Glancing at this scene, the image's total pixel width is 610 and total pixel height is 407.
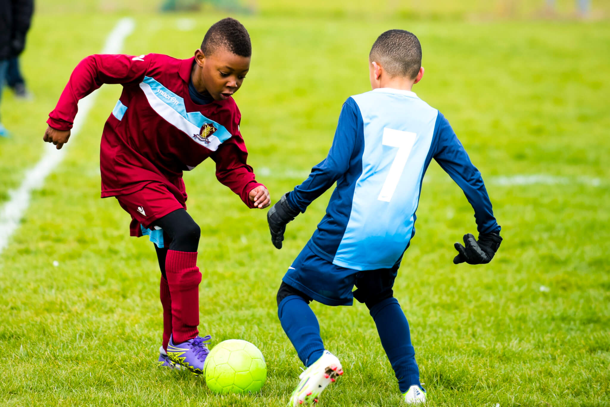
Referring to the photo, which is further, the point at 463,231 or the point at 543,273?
the point at 463,231

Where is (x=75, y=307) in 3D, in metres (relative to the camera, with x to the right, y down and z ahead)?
(-1.62, 0.74, 8.66)

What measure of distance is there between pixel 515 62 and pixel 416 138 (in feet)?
88.5

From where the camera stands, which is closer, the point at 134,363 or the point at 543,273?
the point at 134,363

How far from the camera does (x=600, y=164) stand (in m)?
19.5

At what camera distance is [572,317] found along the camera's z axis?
30.8ft

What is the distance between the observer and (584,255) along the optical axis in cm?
1218

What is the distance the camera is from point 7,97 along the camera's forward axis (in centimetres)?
2234

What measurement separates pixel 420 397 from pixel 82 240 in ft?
20.0

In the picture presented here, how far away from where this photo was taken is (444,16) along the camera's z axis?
43969 mm

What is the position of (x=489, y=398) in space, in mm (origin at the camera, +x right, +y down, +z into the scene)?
(1005, 1058, 6648)

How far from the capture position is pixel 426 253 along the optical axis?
1239 centimetres

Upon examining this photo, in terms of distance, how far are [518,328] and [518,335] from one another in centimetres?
27

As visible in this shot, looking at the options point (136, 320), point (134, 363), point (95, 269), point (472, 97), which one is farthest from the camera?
point (472, 97)

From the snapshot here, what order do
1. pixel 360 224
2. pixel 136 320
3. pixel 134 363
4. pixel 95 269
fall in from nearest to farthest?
pixel 360 224 → pixel 134 363 → pixel 136 320 → pixel 95 269

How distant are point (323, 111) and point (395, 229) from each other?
18333mm

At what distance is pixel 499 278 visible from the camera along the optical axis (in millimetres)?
11086

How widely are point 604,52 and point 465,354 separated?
2806 centimetres

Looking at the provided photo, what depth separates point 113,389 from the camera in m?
6.39

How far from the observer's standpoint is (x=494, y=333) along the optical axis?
8742mm

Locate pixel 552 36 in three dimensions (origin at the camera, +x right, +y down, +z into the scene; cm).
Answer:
(758, -510, 3737)

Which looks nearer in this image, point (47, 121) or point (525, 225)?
point (47, 121)

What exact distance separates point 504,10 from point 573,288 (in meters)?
35.6
